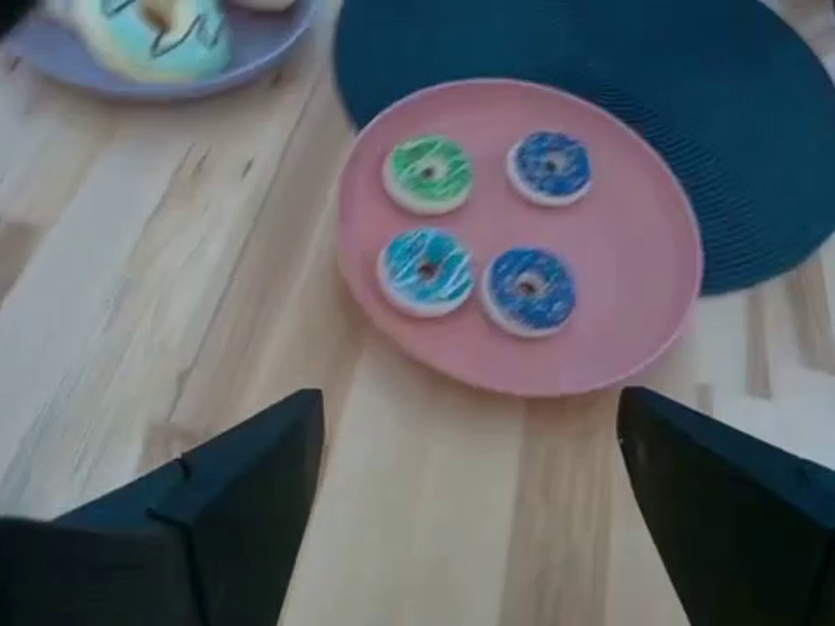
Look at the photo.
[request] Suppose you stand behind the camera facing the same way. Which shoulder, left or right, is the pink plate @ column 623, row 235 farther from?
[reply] left
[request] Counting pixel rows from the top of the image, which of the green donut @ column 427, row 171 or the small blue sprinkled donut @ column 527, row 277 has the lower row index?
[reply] the green donut
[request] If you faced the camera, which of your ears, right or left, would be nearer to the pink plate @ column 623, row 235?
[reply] left
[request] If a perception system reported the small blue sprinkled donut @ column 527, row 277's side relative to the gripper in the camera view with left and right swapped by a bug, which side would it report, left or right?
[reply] left
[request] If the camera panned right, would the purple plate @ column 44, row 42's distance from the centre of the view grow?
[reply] yes
